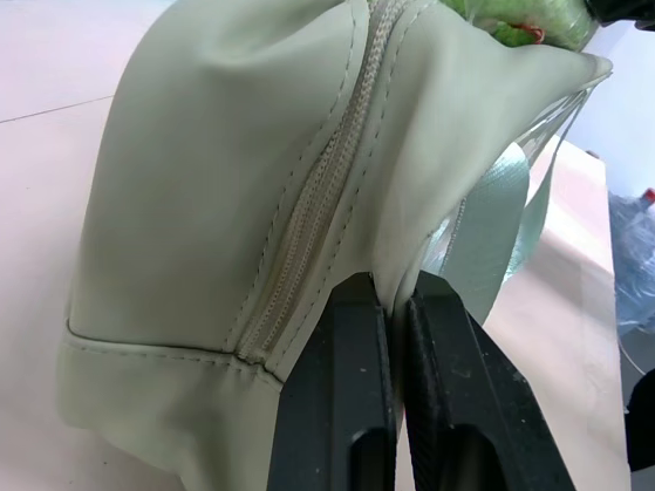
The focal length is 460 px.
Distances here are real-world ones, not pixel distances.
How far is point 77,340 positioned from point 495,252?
0.373 feet

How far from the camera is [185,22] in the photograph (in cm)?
9.1

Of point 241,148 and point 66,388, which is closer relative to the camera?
point 241,148

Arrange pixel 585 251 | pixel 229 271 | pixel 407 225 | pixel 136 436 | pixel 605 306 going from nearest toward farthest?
pixel 407 225, pixel 229 271, pixel 136 436, pixel 605 306, pixel 585 251

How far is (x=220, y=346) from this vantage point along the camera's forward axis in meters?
0.111

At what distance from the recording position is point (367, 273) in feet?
0.302

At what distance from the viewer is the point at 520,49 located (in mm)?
108

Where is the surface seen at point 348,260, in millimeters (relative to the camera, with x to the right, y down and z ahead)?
(5, 3, 98)

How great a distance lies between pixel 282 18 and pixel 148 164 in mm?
40

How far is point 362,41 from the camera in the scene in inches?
3.55

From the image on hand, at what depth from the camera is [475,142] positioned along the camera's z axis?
87 millimetres

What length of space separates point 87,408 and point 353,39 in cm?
11.5

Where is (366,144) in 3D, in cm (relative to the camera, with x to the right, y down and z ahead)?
(0.8, -2.0, 9.2)

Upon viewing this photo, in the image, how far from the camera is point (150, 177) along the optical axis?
0.096 metres

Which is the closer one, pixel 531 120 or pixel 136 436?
pixel 531 120

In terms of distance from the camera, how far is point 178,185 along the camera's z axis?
9.6 centimetres

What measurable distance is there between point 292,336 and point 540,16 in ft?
0.343

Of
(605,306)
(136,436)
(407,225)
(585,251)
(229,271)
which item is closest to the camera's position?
(407,225)

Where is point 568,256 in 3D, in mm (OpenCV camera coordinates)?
(215, 9, 401)

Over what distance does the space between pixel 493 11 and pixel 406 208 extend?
7.1 centimetres

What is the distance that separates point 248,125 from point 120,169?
28mm

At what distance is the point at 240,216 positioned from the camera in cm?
10.0
